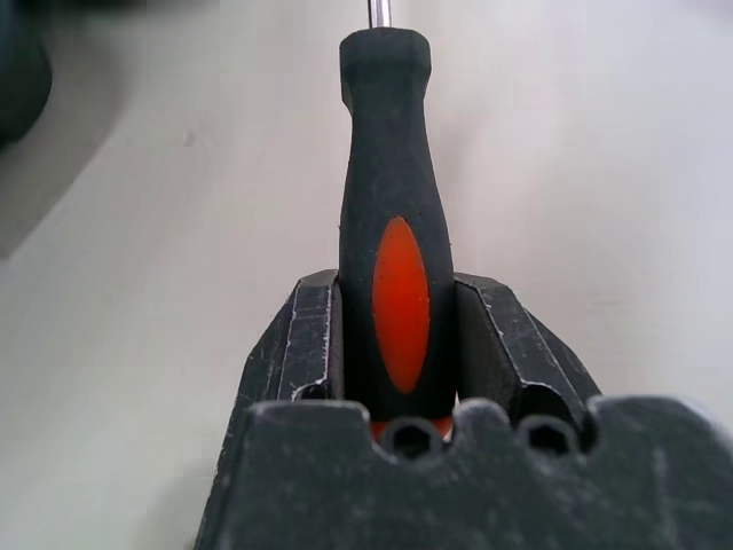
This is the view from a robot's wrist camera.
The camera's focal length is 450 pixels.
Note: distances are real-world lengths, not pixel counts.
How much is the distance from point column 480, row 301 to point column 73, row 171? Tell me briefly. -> approx 13.1 cm
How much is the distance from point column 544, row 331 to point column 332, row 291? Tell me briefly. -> approx 3.6 cm
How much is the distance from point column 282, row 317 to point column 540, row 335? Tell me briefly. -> approx 4.1 cm
